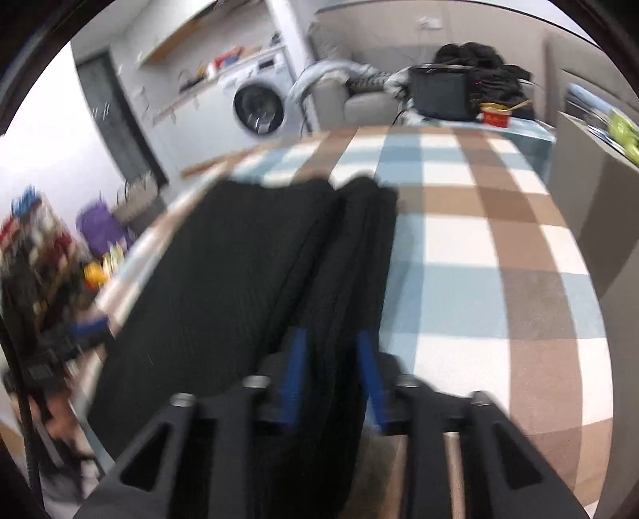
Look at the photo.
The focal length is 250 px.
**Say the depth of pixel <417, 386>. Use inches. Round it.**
Estimated at 3 inches.

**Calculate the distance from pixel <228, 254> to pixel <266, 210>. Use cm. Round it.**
7 centimeters or so.

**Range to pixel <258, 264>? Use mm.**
Close to 212 millimeters.

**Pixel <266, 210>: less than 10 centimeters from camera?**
No.

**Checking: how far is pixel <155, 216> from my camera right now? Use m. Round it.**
Somewhere near 1.39 meters.

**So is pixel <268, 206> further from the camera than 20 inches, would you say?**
No.

